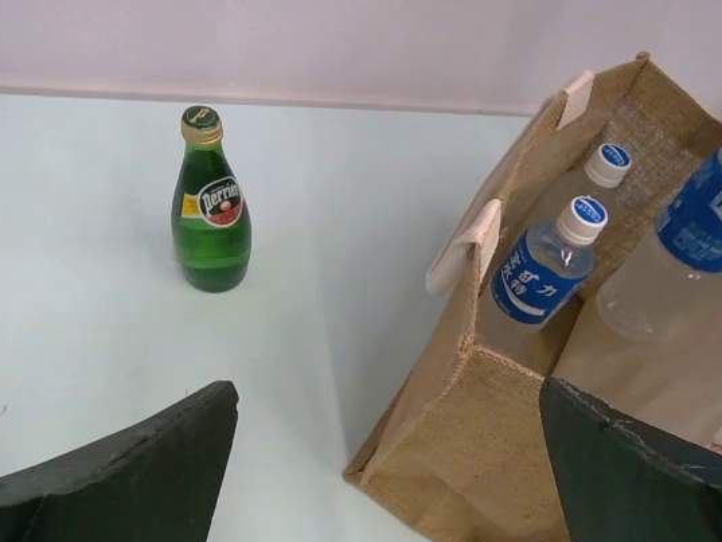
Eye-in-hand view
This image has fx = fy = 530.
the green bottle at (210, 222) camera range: 428mm
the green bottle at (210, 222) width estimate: 55mm
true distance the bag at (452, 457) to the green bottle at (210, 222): 270mm
